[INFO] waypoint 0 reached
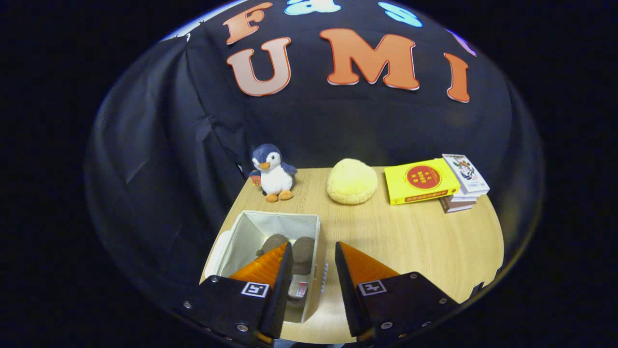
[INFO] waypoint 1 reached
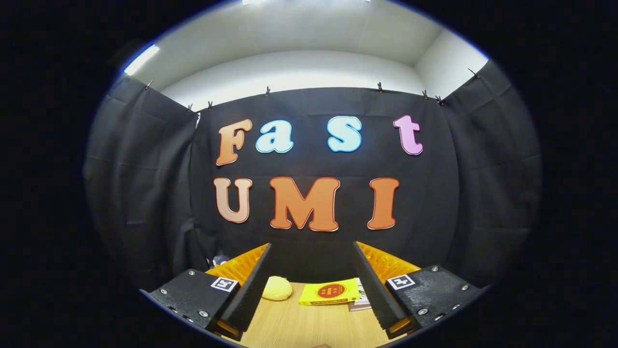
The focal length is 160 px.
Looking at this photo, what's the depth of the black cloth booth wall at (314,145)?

Around 34.0 inches.

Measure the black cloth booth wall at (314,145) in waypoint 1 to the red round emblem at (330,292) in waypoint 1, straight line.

Around 34.0 inches.

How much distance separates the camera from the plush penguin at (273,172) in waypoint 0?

Around 20.6 inches.

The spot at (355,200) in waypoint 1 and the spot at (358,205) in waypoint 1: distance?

Around 1.3 inches.

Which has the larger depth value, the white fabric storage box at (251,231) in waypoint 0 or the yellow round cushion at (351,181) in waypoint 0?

The yellow round cushion.

